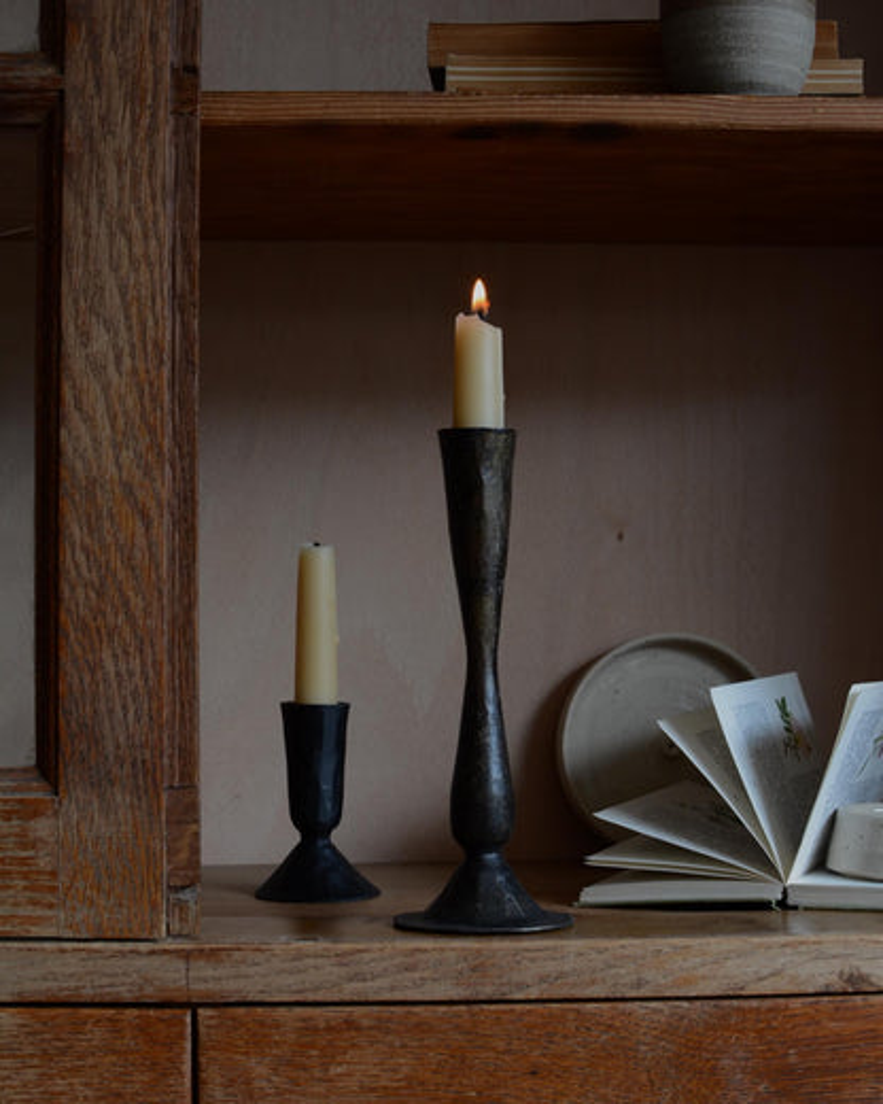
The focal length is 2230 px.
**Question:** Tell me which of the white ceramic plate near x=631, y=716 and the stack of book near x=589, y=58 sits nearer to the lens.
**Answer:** The stack of book.

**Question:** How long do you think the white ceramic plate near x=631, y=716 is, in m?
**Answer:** 0.122 m.

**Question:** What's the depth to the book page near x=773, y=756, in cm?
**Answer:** 116.9 cm.

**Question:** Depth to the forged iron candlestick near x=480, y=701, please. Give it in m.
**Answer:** 1.063 m.

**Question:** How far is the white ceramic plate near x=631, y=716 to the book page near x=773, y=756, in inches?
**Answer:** 6.0 in.

